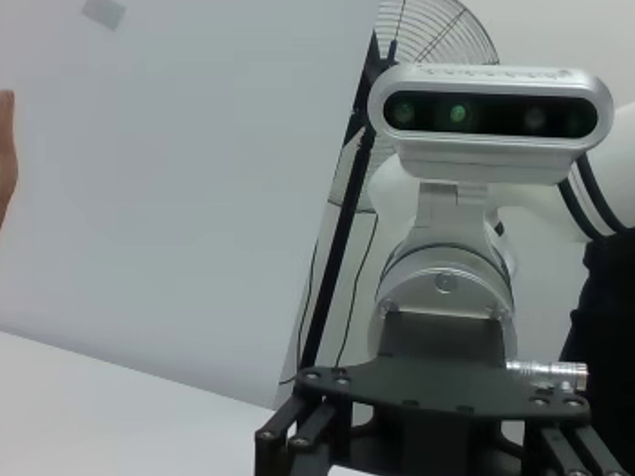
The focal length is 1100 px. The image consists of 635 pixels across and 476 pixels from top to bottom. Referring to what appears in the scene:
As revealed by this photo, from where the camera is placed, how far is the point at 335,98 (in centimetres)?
91.2

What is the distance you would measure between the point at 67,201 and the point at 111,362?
14.5cm

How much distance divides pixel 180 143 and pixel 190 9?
110 mm

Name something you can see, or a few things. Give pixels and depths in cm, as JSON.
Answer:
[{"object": "fan", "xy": [424, 11], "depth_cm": 221.7}]

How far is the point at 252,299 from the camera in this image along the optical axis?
0.935m

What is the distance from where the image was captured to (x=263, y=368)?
3.099 ft

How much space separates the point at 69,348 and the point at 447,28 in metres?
1.472

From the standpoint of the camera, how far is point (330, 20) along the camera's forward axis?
0.900m

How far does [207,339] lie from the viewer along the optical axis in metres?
0.937

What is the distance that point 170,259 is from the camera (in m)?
0.925

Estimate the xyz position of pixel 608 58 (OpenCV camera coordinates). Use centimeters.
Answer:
(56.9, -35.3, 223.6)

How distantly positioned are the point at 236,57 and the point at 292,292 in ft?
0.668

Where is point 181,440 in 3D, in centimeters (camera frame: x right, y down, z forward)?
(-9.5, 14.3, 77.2)

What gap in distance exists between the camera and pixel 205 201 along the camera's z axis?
0.920 metres

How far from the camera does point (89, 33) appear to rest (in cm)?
88.7
